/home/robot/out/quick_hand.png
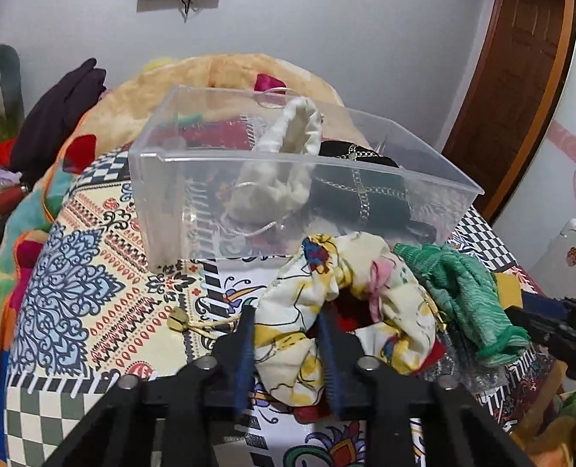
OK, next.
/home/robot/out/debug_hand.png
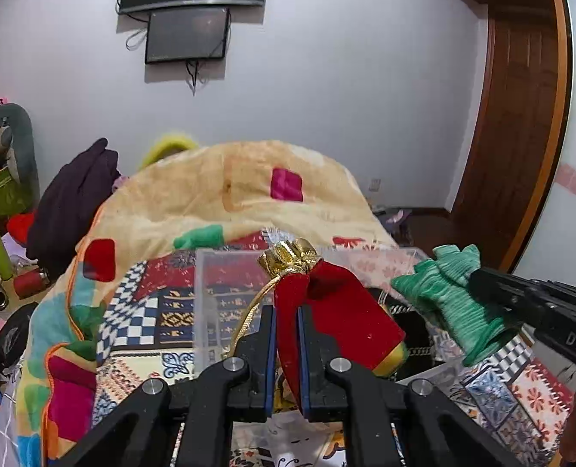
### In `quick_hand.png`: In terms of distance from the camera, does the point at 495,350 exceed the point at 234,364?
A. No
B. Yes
B

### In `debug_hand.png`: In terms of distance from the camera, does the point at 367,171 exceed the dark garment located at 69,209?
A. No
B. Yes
B

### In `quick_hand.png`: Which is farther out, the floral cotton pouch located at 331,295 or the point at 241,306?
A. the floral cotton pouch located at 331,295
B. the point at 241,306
B

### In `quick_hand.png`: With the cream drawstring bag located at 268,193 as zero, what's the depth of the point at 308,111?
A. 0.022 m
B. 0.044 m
B

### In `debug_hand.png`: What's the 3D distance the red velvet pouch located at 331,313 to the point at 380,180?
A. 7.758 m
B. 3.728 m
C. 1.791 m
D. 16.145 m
C

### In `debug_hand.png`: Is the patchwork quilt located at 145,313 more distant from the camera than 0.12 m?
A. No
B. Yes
B

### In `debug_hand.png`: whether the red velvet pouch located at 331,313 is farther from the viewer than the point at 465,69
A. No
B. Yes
A

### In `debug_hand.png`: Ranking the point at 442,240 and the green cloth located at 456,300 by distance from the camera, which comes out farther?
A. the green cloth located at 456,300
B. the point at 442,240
B

